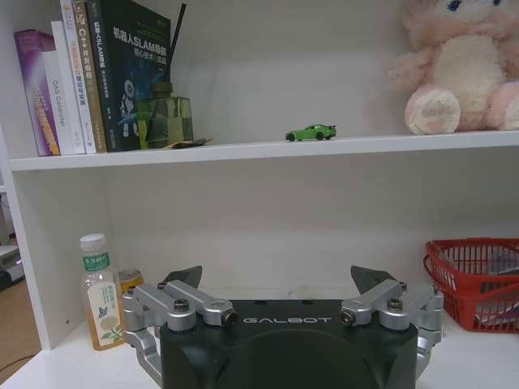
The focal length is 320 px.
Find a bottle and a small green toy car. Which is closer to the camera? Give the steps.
Bottle: pixel (100, 283), depth ≈ 54.6 cm
Small green toy car: pixel (318, 131), depth ≈ 49.4 cm
Comparison: 49.4 < 54.6
Closer: small green toy car
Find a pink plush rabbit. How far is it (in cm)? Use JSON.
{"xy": [462, 66], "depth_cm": 49.7}
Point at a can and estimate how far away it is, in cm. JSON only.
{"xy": [130, 279], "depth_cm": 64.7}
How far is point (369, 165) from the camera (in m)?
0.671
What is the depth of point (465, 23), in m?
0.501
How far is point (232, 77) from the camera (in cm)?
66.9
